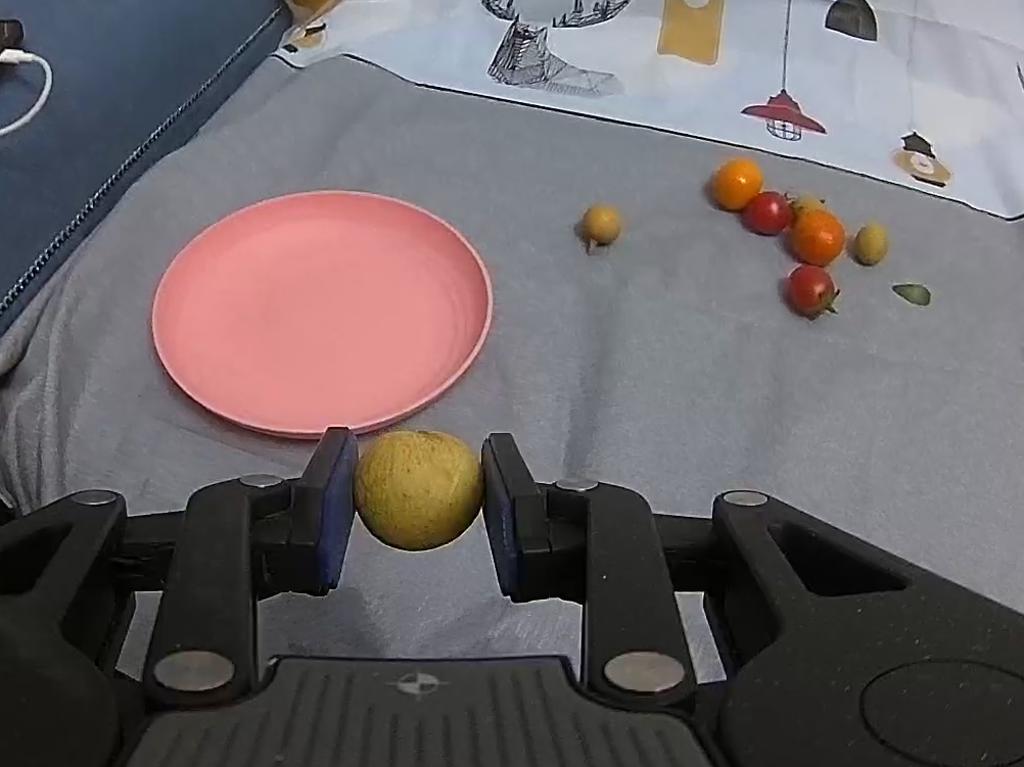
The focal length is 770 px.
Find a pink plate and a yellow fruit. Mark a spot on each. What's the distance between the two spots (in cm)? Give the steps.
Pink plate: pixel (324, 315), depth ≈ 46.0 cm
Yellow fruit: pixel (419, 488), depth ≈ 12.1 cm
Gap in the image plane ≈ 5.8 cm
Depth gap = 46.0 − 12.1 = 33.9 cm
Distance = √(gap in the image plane² + depth gap²) = √(5.8² + 33.9²) = 34.4 cm
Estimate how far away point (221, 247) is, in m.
0.488
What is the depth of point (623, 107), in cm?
64.6
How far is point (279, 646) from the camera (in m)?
0.314
